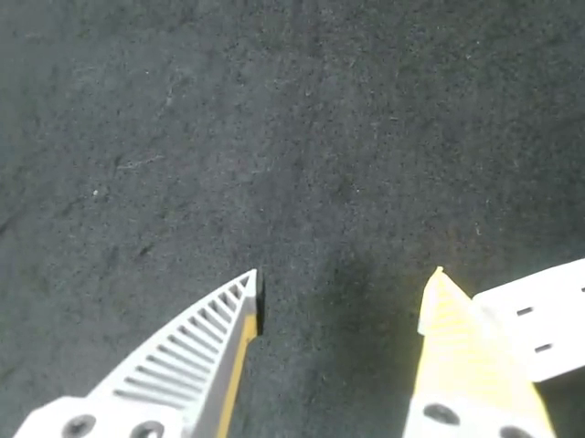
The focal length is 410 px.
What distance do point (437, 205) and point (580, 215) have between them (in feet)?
0.17

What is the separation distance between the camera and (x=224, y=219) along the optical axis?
0.564 ft

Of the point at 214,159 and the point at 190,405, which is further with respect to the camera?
the point at 214,159

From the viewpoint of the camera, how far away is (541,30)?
17.2cm

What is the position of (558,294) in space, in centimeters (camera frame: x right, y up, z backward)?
(8.7, -2.5, -13.1)

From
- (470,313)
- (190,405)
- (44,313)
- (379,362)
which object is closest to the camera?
(190,405)

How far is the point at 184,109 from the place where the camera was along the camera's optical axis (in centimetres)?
18.8

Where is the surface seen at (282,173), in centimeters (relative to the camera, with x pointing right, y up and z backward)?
(0.0, 1.7, -17.3)

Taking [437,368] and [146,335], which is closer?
[437,368]

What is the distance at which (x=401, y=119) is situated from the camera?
17.1 centimetres

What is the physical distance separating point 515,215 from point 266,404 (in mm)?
116

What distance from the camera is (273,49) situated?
0.618 ft

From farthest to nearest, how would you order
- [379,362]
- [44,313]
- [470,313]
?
[44,313], [379,362], [470,313]

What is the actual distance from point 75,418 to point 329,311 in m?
0.10

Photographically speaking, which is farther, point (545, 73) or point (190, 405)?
point (545, 73)

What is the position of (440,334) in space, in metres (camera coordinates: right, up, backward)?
(0.038, -0.029, -0.101)

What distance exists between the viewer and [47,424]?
2.82 inches

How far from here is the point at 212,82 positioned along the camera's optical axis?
189mm

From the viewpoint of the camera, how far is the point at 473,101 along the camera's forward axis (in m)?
0.17

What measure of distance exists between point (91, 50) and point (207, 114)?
7.1cm

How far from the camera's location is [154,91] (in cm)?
19.3

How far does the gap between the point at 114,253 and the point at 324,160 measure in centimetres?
9.6

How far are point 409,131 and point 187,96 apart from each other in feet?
0.32
